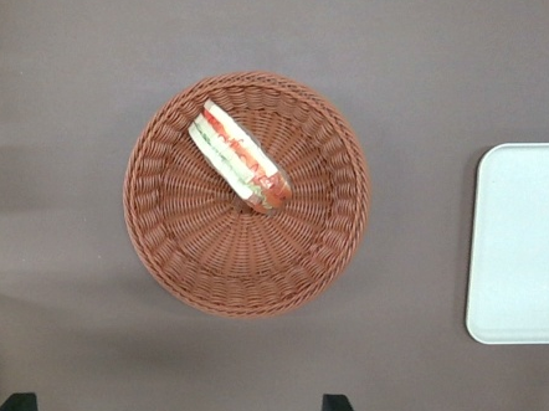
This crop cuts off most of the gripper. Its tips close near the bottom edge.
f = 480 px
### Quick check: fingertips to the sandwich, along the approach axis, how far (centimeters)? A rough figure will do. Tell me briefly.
About 37 cm along the axis.

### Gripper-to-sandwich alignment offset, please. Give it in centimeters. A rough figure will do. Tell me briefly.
Just 4 cm to the right and 9 cm up.

